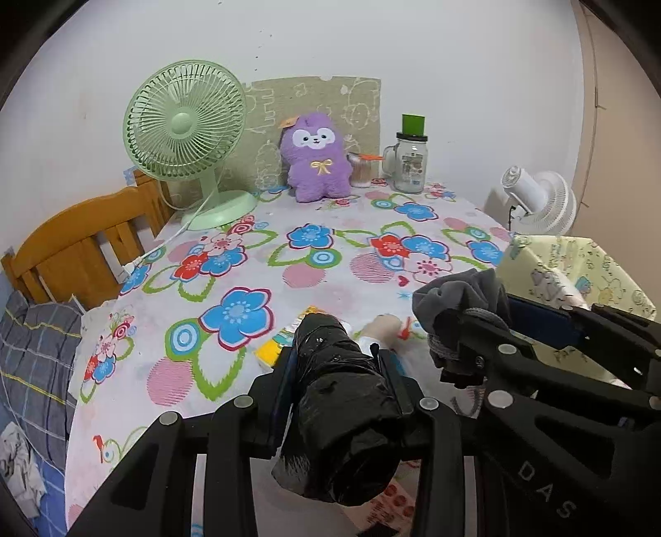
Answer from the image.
I'm trying to figure out if the surface at [315, 483] or the surface at [513, 134] is closer to the camera. Which?
A) the surface at [315, 483] B) the surface at [513, 134]
A
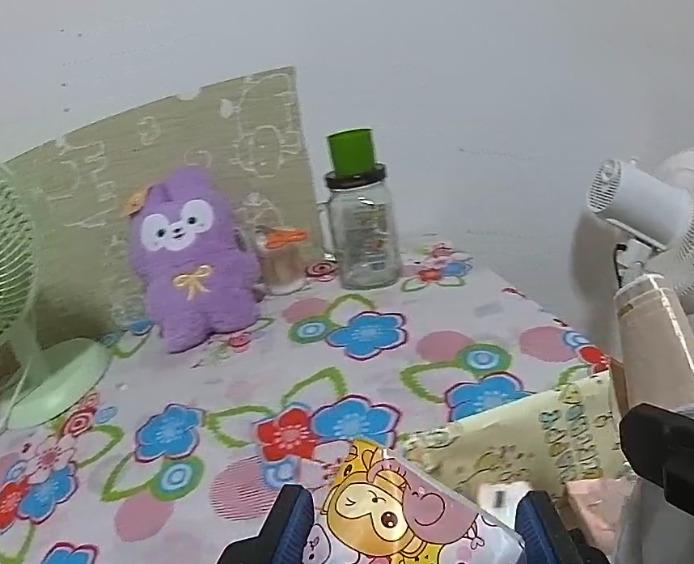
I'm trying to figure out if the surface at [111, 536] or the surface at [126, 222] is closer to the camera. Which?
A) the surface at [126, 222] B) the surface at [111, 536]
B
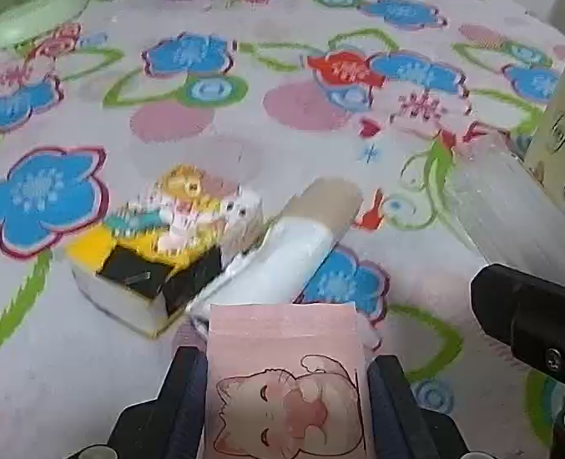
I'm trying to figure out if the surface at [397, 11] or the surface at [264, 140] is closer to the camera. Which?
A) the surface at [397, 11] B) the surface at [264, 140]
B
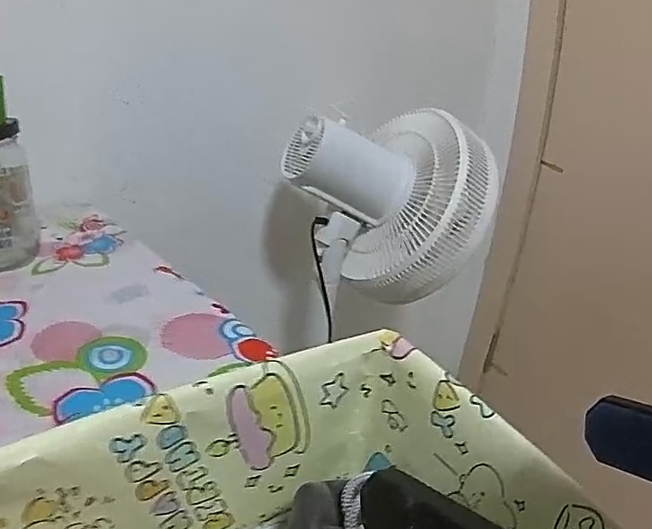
I'm trying to figure out if the surface at [280, 35] or the surface at [534, 341] is closer to the camera. Which?
A) the surface at [534, 341] B) the surface at [280, 35]
B
